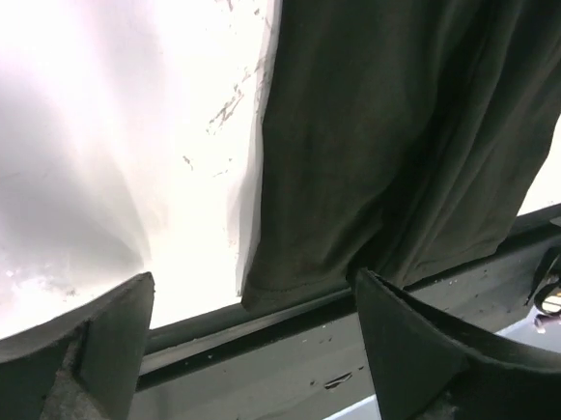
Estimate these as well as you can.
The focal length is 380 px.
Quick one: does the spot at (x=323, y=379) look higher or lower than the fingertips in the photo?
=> The spot at (x=323, y=379) is lower in the photo.
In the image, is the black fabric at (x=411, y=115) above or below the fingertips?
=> The black fabric at (x=411, y=115) appears above the fingertips in the image.
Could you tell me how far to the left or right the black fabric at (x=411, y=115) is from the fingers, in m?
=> The side offset from the fingertips to the black fabric at (x=411, y=115) works out to 0.069 metres to the right.
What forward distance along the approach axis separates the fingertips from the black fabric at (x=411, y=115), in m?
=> Ignoring sideways offset, the black fabric at (x=411, y=115) is ahead of the fingertips along the approach axis by 0.064 metres.
